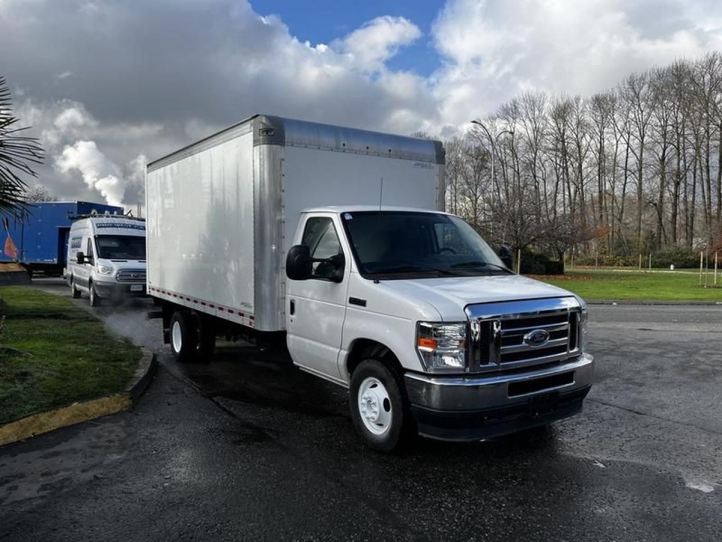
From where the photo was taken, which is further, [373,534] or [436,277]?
[436,277]

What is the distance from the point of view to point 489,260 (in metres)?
5.89

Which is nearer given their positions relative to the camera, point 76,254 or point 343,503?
point 343,503

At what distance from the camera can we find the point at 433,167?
295 inches

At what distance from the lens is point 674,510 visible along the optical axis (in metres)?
3.96

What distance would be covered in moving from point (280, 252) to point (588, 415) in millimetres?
3794

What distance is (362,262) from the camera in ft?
17.4

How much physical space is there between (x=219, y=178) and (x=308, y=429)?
340cm

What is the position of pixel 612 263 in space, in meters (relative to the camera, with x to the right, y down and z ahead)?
(24.99, -0.70, 57.22)

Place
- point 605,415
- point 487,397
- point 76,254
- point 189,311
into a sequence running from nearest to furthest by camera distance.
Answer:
point 487,397 < point 605,415 < point 189,311 < point 76,254

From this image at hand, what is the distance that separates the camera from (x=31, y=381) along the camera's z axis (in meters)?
6.43

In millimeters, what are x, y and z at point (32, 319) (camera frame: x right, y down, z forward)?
(-6837, 1017, 11992)

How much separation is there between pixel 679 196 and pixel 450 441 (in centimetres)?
6404

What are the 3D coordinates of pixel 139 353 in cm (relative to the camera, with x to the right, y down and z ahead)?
(-341, 126, 887)

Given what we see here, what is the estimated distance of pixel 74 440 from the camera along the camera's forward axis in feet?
17.5

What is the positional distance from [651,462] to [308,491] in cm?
294

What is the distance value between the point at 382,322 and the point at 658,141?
206 feet

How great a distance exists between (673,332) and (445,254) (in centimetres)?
929

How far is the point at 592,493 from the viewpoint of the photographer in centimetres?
424

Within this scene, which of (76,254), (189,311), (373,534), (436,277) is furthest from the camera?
(76,254)

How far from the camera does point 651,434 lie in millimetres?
5668

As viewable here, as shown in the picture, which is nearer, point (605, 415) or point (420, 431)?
point (420, 431)

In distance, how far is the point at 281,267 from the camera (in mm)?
6270
